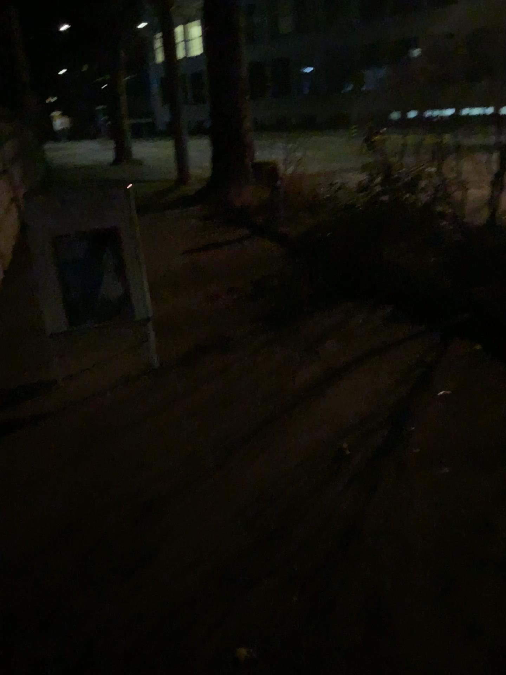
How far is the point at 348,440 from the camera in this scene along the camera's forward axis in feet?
8.73

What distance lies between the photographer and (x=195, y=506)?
7.46 feet

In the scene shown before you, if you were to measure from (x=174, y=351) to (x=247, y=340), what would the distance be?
1.76ft

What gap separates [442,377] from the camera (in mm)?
3240

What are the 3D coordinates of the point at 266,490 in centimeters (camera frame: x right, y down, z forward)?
(6, 67, 234)

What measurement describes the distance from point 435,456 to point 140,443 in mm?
1409

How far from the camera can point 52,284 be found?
342cm

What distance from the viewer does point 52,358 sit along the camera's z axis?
3951mm

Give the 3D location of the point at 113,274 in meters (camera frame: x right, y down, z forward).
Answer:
(-0.88, -0.35, 3.53)

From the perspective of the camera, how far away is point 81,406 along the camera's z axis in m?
3.24

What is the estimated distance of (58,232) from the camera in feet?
11.2

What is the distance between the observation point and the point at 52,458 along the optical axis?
2.71 metres

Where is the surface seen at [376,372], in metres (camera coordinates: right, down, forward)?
(0.76, 0.25, 3.37)

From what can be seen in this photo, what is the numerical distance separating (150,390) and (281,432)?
98 centimetres

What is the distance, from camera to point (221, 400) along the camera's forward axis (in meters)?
3.16
